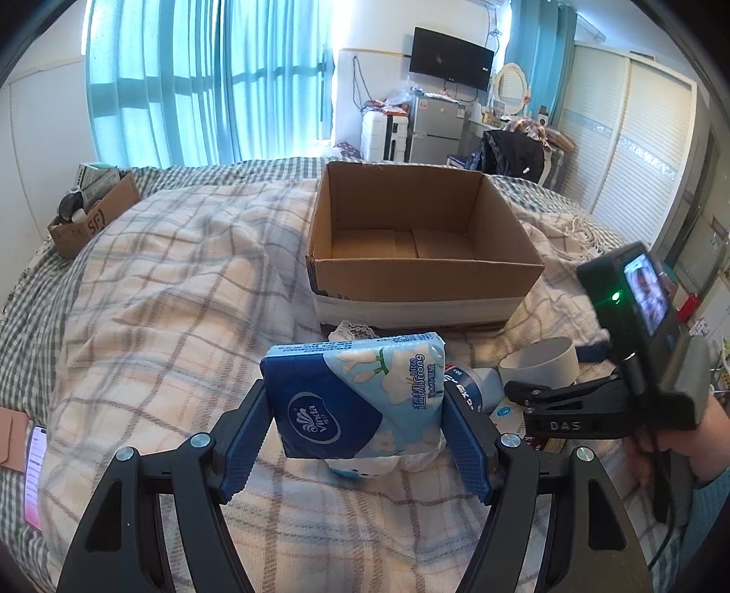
[request] Pixel x=457, y=327 — depth? Round it.
[reply] 28 cm
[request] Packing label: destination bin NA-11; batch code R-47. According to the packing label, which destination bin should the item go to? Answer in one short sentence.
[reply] The item should go to bin NA-11.
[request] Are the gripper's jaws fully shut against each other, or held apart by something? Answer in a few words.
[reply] Held apart, gripping an item
[request] Guess how far pixel x=271, y=447 is from the lens. Round it.
[reply] 16 cm
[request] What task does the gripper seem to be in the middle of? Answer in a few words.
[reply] Packing items into a box
[request] Pixel x=430, y=78 or the blue Vinda tissue pack at x=361, y=397: which one is nearer the camera?
[reply] the blue Vinda tissue pack at x=361, y=397
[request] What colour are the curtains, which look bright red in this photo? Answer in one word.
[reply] Teal
